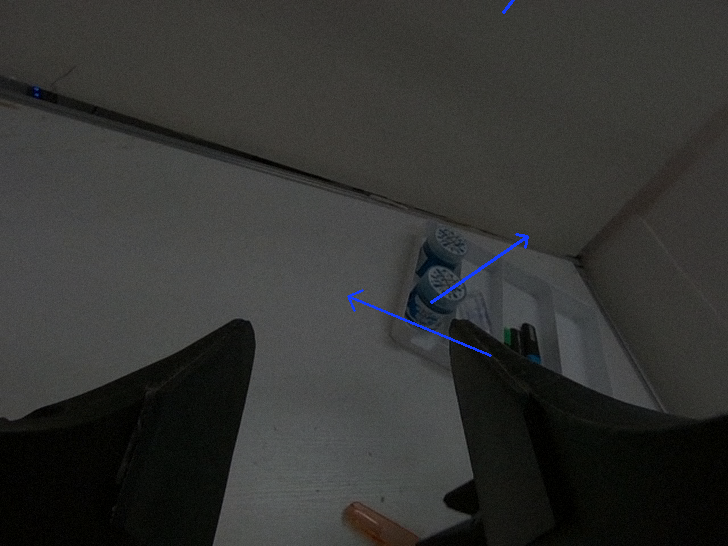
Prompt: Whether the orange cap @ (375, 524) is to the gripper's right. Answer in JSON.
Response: {"answer": true}

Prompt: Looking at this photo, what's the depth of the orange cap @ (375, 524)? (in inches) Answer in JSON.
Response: {"answer_in": 16.5}

